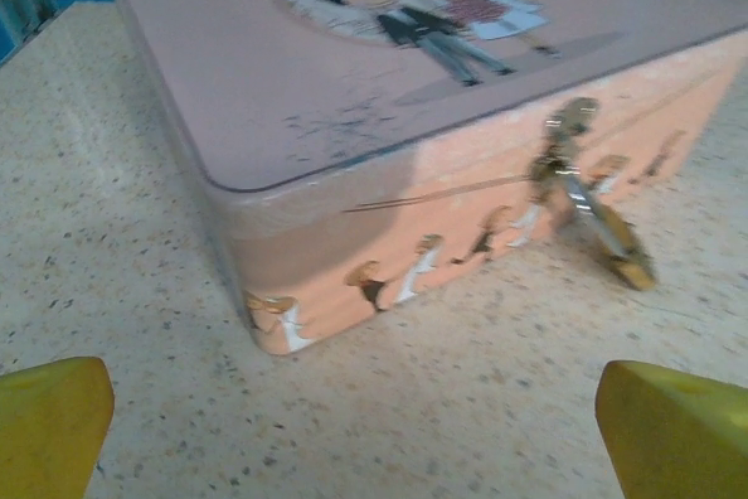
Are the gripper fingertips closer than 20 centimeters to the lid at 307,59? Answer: Yes
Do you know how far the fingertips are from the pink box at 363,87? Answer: 10.2 centimeters.
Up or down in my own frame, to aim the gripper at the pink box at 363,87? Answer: Up.
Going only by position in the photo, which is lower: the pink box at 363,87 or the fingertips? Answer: The fingertips.
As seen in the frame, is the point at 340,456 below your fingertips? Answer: Yes.
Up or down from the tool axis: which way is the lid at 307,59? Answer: Up.
